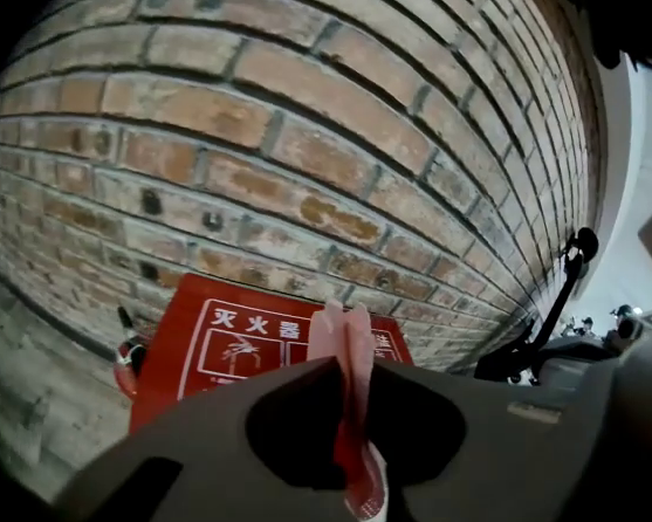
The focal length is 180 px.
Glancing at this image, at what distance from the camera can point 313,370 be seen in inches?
3.06

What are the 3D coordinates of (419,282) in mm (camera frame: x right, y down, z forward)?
(178, 40, 308)

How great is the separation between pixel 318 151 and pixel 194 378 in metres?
0.25

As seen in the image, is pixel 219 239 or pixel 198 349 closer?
pixel 198 349

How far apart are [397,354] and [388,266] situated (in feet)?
0.48

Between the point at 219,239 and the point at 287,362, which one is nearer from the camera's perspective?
the point at 287,362

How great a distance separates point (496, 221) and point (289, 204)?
0.38 metres

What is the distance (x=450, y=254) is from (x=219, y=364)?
0.38 meters

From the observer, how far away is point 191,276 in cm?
20.1

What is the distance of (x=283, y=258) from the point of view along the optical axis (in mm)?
241

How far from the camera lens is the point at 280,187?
0.19m

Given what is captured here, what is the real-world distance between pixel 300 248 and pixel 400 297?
0.22 m

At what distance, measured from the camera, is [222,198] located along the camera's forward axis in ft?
0.61

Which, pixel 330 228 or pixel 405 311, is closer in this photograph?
pixel 330 228

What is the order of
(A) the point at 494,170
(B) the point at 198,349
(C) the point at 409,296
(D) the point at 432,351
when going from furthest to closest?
1. (D) the point at 432,351
2. (C) the point at 409,296
3. (A) the point at 494,170
4. (B) the point at 198,349

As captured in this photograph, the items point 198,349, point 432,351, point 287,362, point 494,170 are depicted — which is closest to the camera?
point 198,349

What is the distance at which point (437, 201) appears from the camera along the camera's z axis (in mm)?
222

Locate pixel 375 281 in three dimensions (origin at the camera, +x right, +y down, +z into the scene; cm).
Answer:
(8.3, 3.4, 28.9)

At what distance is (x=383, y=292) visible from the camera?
1.006 ft

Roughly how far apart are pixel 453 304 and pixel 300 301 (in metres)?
0.39

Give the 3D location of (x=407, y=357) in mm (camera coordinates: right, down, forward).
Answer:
(137, 164, 255)

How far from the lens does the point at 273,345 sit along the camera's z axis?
0.18 meters

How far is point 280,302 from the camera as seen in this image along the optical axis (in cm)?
23.7
